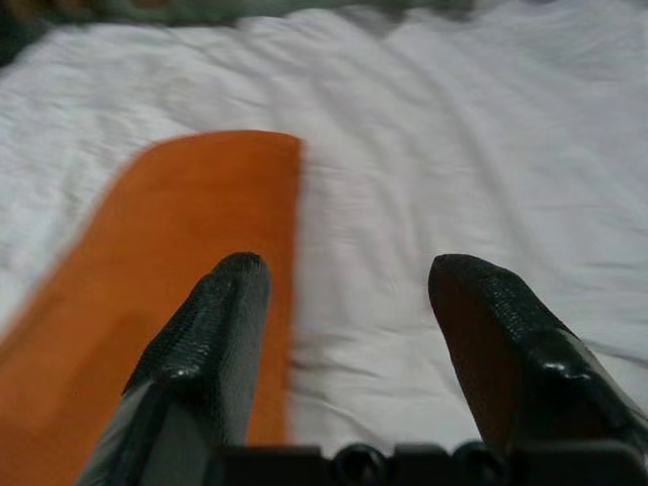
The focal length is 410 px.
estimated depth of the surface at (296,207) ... 40 cm
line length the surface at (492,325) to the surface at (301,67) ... 70 cm
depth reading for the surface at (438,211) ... 42 cm
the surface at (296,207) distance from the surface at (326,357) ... 15 cm
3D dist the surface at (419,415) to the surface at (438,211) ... 22 cm
